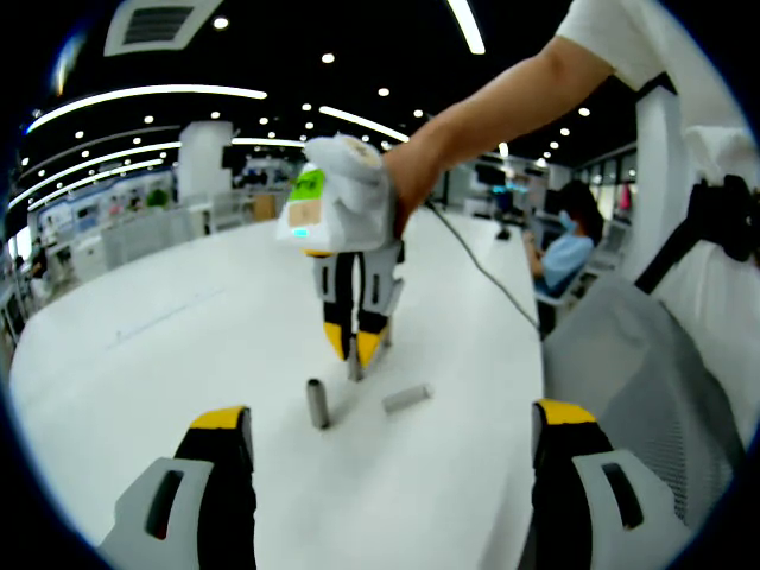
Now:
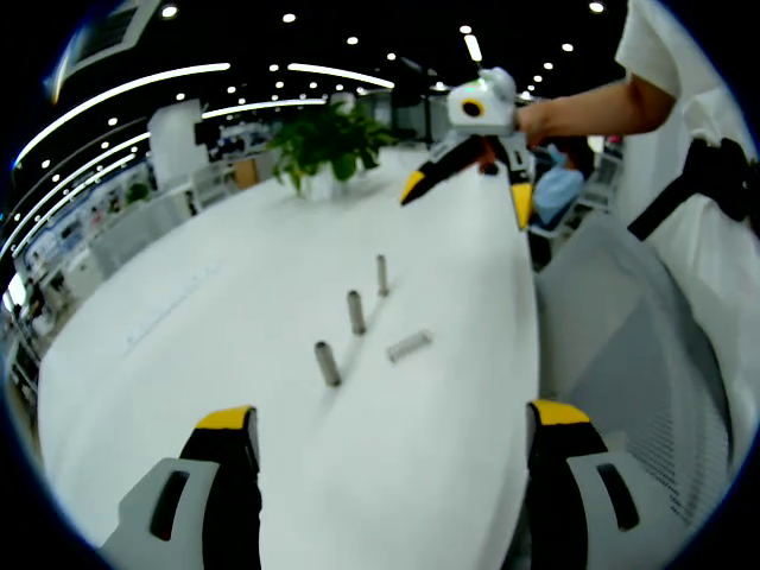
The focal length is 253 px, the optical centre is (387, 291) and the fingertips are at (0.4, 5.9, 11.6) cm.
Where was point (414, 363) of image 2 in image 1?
[410, 416]
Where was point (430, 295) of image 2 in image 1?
[433, 350]
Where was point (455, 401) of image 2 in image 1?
[451, 458]
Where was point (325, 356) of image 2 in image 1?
[317, 396]
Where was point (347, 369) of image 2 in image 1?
[339, 414]
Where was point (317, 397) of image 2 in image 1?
[304, 436]
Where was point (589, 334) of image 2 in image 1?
[596, 393]
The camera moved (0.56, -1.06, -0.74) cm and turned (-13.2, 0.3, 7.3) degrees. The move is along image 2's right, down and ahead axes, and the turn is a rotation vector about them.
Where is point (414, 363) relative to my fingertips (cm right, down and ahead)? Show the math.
Same point in image 1: (410, 416)
Lens distortion: too large to triangulate
Depth ≈ 25.5 cm
Right of the camera ≈ 2.7 cm
Down from the camera ≈ 7.5 cm
Offset = (right, down, depth) - fingertips = (2.7, 7.5, 25.5) - (0.4, 5.9, 11.6) = (2.3, 1.6, 13.9) cm
Between the fingers? no
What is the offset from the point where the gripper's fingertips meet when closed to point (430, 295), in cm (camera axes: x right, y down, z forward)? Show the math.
Same point in image 1: (433, 350)
Lens distortion: too large to triangulate
Depth ≈ 34.3 cm
Right of the camera = (x - centre x) × depth / focal length = (430 - 387) × 34.3 / 253 = 5.8 cm
Down from the camera = (y - centre y) × depth / focal length = (295 - 291) × 34.3 / 253 = 0.5 cm
Offset = (right, down, depth) - fingertips = (5.8, 0.5, 34.3) - (0.4, 5.9, 11.6) = (5.4, -5.4, 22.7) cm
Between the fingers? no
